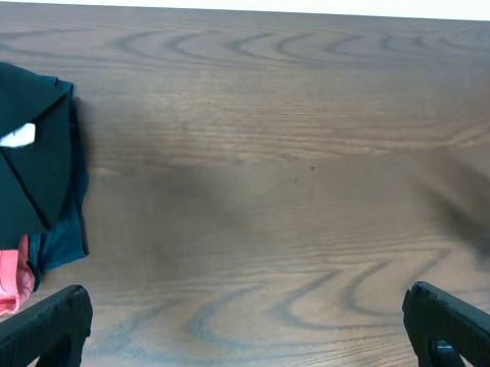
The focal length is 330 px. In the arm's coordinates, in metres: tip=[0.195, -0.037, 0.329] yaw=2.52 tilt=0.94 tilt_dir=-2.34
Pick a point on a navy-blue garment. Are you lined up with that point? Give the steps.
Navy-blue garment: at (67, 240)
Where the gripper would land if it went straight down: (189, 338)
Offset right in the picture ≈ -0.153 m
Offset up in the picture ≈ 0.103 m
Picture right, in the arm's axes = (cos(yaw), sin(yaw)) = (cos(2.52), sin(2.52)) = (-0.813, 0.582)
Picture up, in the arm's axes = (-sin(yaw), cos(yaw)) = (-0.582, -0.813)
Move = offset right × picture right + offset up × picture up = -0.153 × (-0.813, 0.582) + 0.103 × (-0.582, -0.813) = (0.064, -0.173) m
New position = tip + move = (0.195, -0.037) + (0.064, -0.173) = (0.259, -0.210) m
Length of the move = √(0.064² + (-0.173)²) = 0.184 m
Lined up (within 0.02 m)? 0.184 ≥ 0.02, so no
